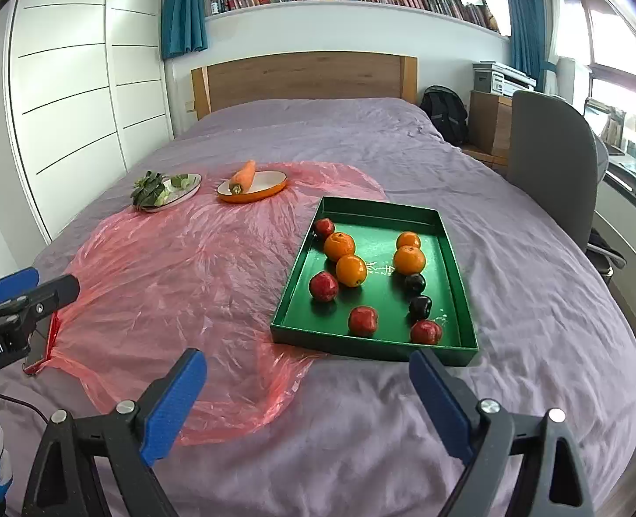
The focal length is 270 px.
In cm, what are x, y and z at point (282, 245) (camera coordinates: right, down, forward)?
(-5.5, -2.1, 41.9)

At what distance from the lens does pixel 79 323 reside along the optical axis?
0.29 m

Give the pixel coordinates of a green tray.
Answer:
(440, 266)

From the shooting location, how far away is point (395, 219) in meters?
0.48

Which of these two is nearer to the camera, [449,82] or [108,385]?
[108,385]

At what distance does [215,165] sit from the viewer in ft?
2.53

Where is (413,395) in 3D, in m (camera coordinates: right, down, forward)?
(0.093, 0.130, 0.223)

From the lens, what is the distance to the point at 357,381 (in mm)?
243

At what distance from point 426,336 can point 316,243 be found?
0.23 meters

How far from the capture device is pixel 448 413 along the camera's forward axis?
0.07m

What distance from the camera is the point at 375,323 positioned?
0.909 feet

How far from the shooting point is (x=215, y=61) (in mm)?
1460

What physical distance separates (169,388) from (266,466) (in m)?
0.16

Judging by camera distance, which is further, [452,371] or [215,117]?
[215,117]

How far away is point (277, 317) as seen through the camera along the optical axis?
28.0 cm

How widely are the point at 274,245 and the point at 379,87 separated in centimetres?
165.9

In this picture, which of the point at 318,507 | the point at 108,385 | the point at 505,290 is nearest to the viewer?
the point at 318,507

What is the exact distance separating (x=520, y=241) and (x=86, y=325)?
2.517ft
